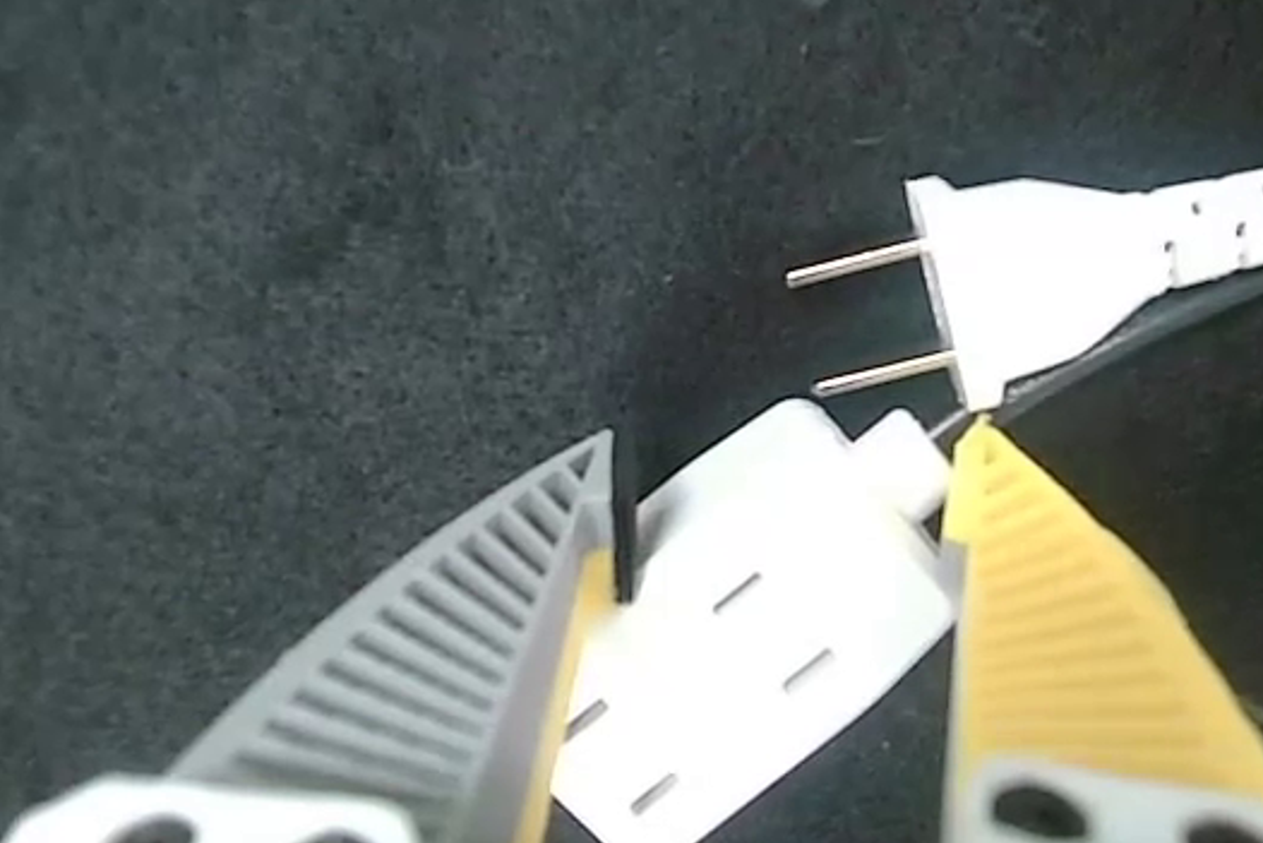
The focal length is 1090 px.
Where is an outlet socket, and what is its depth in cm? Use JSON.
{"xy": [759, 635], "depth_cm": 11.7}
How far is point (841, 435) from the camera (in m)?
0.122
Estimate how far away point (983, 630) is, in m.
0.095
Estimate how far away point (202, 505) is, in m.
0.137
